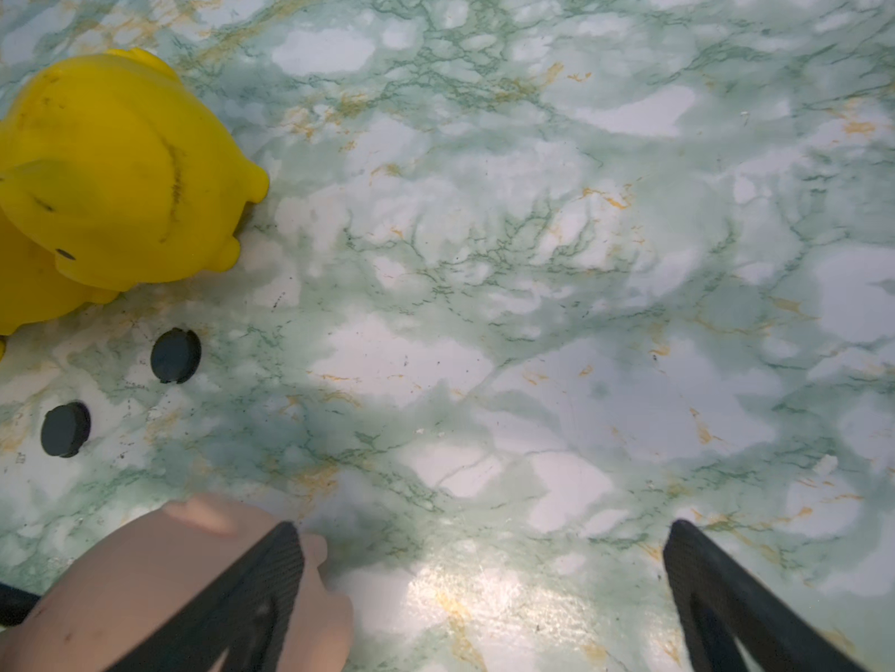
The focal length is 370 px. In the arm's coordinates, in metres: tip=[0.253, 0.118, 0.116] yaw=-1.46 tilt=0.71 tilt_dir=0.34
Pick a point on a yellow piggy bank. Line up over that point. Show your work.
Yellow piggy bank: pixel (126, 180)
Spot straight below the gripper: (514, 479)
Offset right in the image ≈ -0.183 m
Offset up in the image ≈ 0.135 m
Image right, in the arm's axes = (cos(yaw), sin(yaw)) = (cos(-1.46), sin(-1.46)) = (0.111, -0.994)
Image up, in the arm's axes = (-sin(yaw), cos(yaw)) = (0.994, 0.111)
Move = offset right × image right + offset up × image up = -0.183 × (0.111, -0.994) + 0.135 × (0.994, 0.111) = (0.114, 0.197) m
Target = tip + move = (0.253, 0.118) + (0.114, 0.197) = (0.367, 0.315) m
Length of the move = √(0.114² + 0.197²) = 0.228 m
Lined up to begin with (within 0.02 m)? 0.228 ≥ 0.02, so no
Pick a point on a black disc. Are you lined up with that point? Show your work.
Black disc: pixel (178, 348)
Spot straight below the gripper: (514, 479)
Offset right in the image ≈ -0.222 m
Offset up in the image ≈ 0.071 m
Image right, in the arm's axes = (cos(yaw), sin(yaw)) = (cos(-1.46), sin(-1.46)) = (0.111, -0.994)
Image up, in the arm's axes = (-sin(yaw), cos(yaw)) = (0.994, 0.111)
Move = offset right × image right + offset up × image up = -0.222 × (0.111, -0.994) + 0.071 × (0.994, 0.111) = (0.046, 0.229) m
Target = tip + move = (0.253, 0.118) + (0.046, 0.229) = (0.299, 0.347) m
Length of the move = √(0.046² + 0.229²) = 0.234 m
Lined up (within 0.02 m)? 0.234 ≥ 0.02, so no
